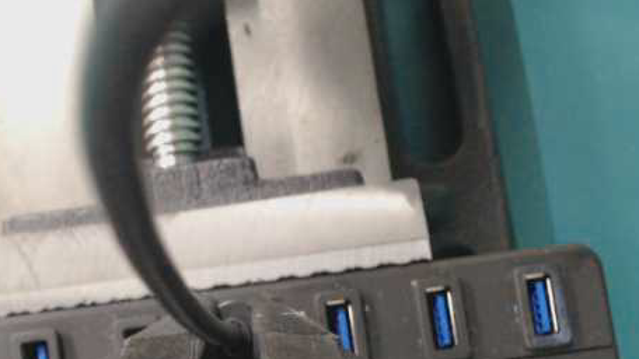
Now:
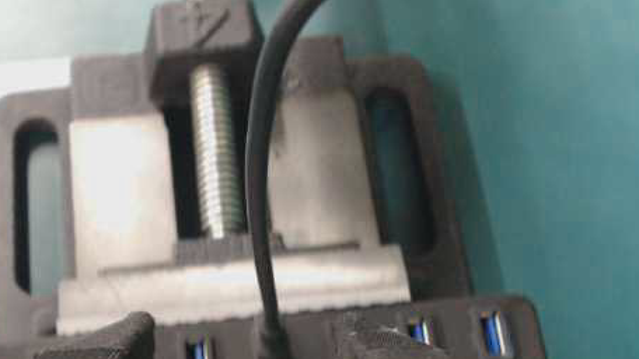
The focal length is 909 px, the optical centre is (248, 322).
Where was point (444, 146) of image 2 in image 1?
out of view
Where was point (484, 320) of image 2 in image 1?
[531, 285]
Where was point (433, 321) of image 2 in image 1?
[462, 288]
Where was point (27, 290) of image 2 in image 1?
out of view
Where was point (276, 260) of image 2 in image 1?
[246, 204]
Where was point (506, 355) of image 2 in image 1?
[560, 335]
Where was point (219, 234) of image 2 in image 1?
[169, 161]
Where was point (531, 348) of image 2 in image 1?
[595, 323]
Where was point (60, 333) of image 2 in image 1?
out of view
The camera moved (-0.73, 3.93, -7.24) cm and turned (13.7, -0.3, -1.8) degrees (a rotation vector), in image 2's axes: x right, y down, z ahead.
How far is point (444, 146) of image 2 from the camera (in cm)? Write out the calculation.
Match in image 1: out of view, so can't triangulate
Depth by eye ~ 33.6 cm
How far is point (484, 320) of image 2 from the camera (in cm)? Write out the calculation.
Match in image 1: (531, 285)
Lens distortion: small
Corrected for the turn = (531, 285) rotated by (-13.7, 0.3, 1.8) degrees = (540, 514)
Shift in y = 514 - 320 = 194 px
Pixels from centre = 514 - 322 = 192 px
Depth = (focal length * move down - pixels from centre * move ahead) / shift = (909 * 3.93 - 192 * (-7.24)) / 194 = (3572.37 - (-1390.08)) / 194 = 4962.45 / 194 = 25.6 cm
